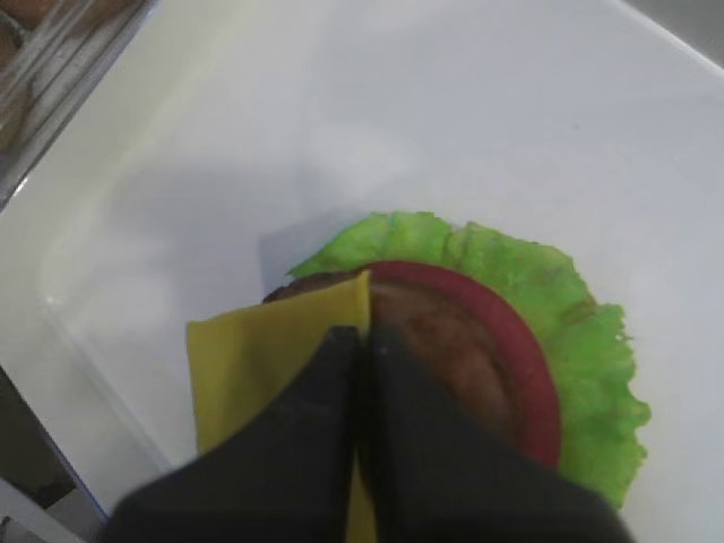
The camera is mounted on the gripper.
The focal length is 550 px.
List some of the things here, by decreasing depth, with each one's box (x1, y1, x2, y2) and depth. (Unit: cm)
- clear plastic container: [0, 0, 155, 210], 23.3 cm
- white tray: [0, 0, 724, 543], 21.9 cm
- green lettuce leaf: [291, 212, 650, 507], 15.0 cm
- red tomato slice: [365, 261, 561, 468], 14.3 cm
- brown burger patty: [265, 273, 516, 440], 14.2 cm

